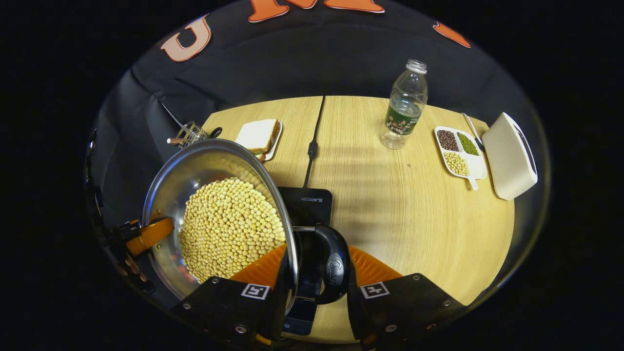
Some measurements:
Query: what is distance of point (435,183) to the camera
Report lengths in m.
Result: 0.250 meters.
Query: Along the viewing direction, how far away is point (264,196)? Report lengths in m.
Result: 0.182 meters.
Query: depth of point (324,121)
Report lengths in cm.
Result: 36.7 centimeters.
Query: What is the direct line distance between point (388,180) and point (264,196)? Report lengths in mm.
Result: 225 millimeters.
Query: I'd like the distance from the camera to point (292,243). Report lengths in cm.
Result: 10.5 centimeters.
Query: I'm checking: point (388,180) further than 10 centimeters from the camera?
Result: Yes.
